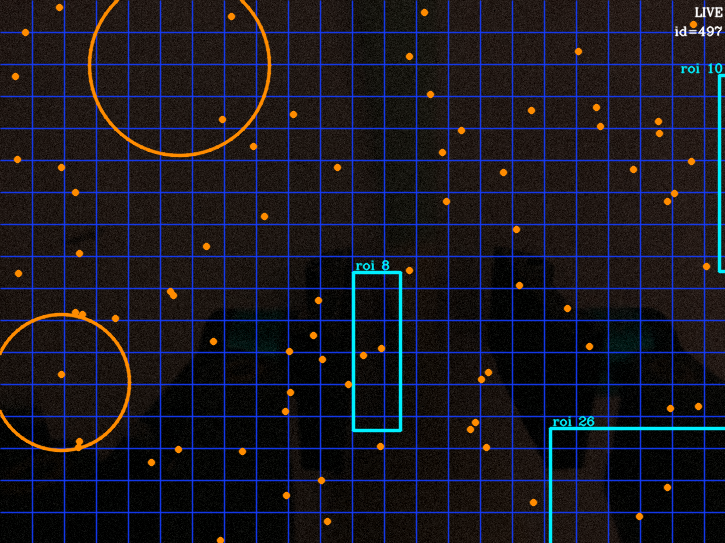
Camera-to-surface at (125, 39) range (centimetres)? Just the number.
11.4

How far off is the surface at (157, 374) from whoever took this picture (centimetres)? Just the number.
11.2

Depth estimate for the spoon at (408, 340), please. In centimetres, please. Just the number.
10.7

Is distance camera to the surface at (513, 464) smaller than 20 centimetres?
Yep

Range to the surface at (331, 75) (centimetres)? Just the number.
11.1

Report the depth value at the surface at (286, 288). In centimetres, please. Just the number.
11.1

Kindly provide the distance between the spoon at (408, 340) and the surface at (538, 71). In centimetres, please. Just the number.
6.7

